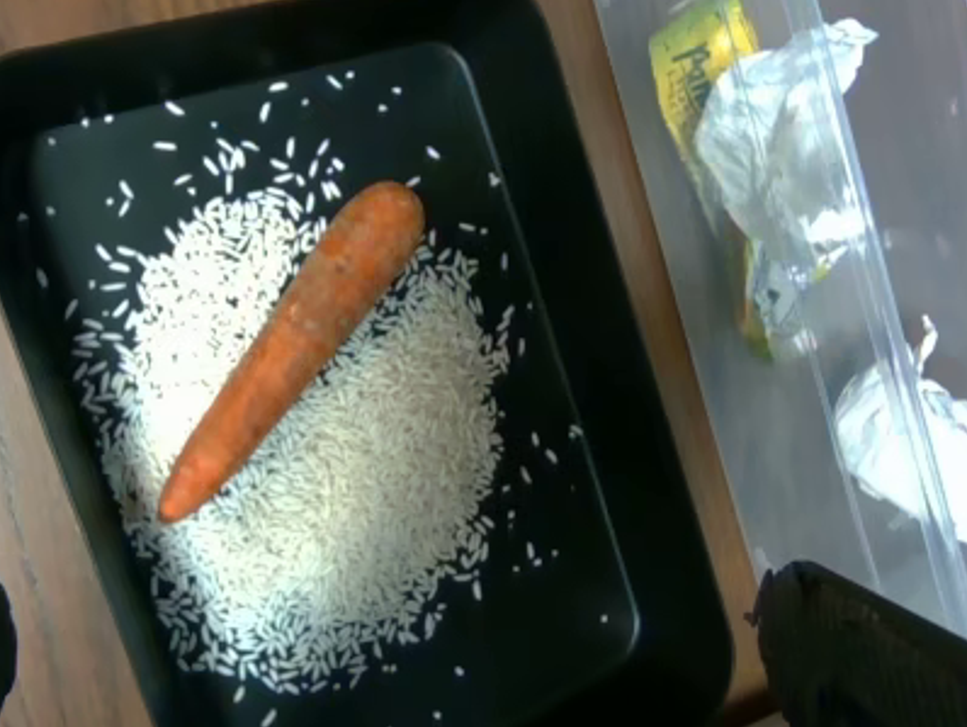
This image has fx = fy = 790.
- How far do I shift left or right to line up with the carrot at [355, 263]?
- left: 0.007 m
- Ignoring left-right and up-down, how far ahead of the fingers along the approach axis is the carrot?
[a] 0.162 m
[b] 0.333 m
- [a]
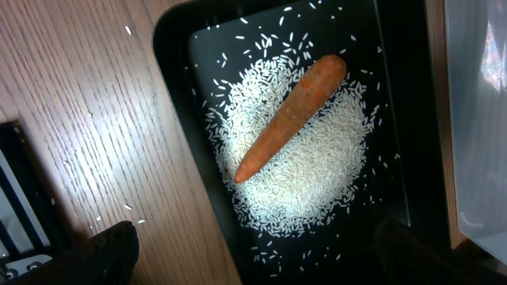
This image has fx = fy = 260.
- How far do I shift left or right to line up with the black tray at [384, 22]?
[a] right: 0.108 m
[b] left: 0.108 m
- [a]
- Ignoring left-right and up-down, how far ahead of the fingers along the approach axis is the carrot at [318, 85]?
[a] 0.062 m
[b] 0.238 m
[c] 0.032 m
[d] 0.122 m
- [d]
